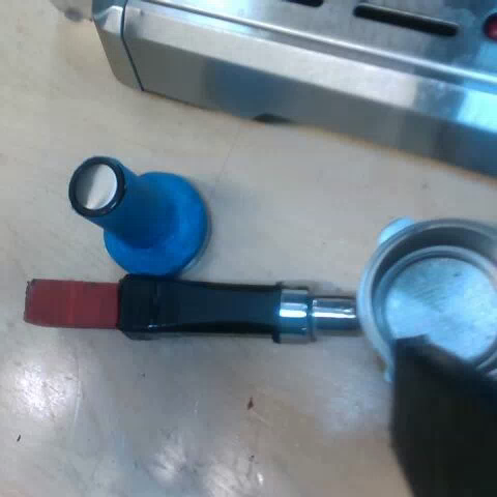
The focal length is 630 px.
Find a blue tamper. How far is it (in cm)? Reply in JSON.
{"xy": [150, 214], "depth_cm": 25.8}
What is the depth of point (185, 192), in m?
0.28
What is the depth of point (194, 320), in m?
0.26
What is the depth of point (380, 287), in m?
0.24
